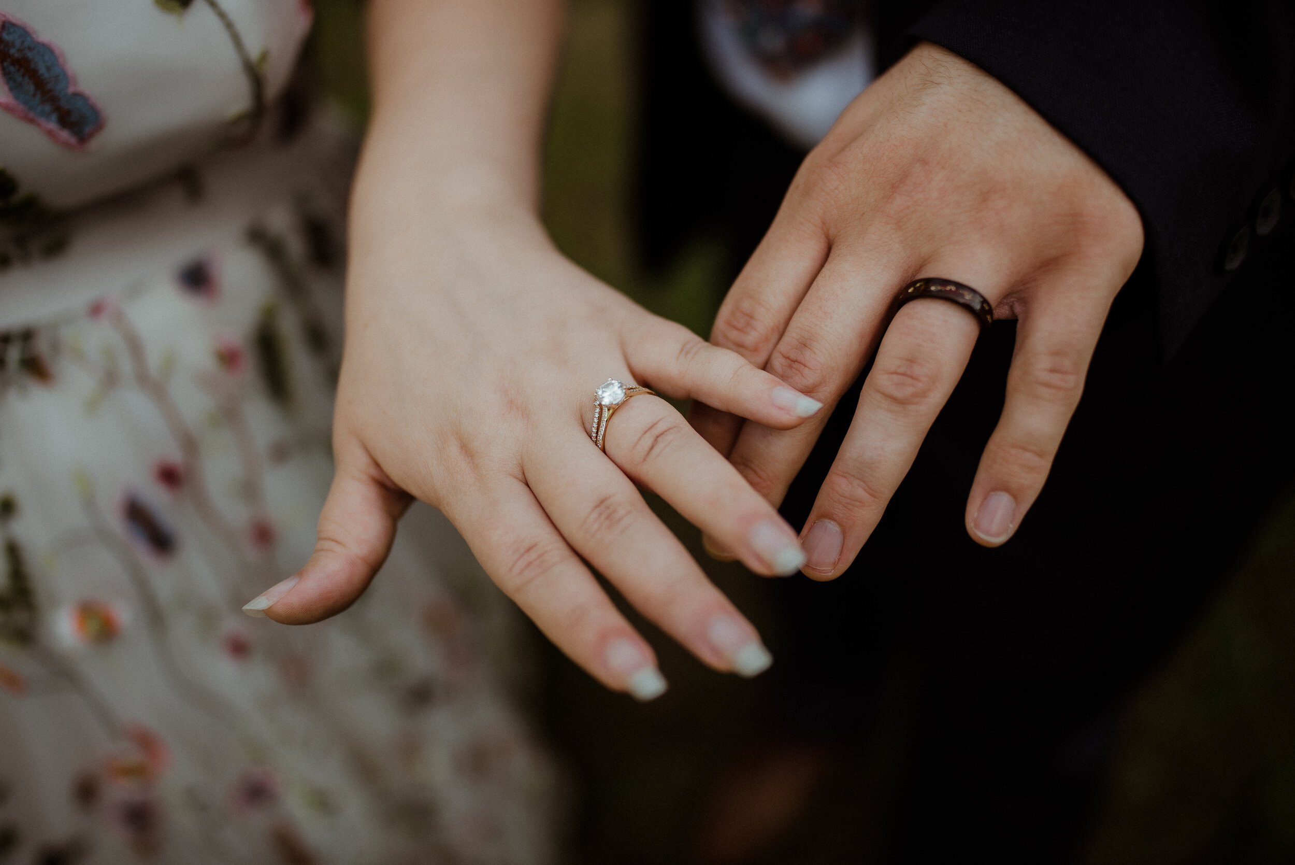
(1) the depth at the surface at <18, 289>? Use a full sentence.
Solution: The surface at <18, 289> appears at a camera distance of 25.1 cm.
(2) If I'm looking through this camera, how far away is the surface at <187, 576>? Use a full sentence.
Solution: The range from the camera to the surface at <187, 576> is 29.1 cm.
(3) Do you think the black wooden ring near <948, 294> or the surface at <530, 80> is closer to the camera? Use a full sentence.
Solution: Of the surface at <530, 80> and the black wooden ring near <948, 294>, the one nearer the lens is the black wooden ring near <948, 294>.
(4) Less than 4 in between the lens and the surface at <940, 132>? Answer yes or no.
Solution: no
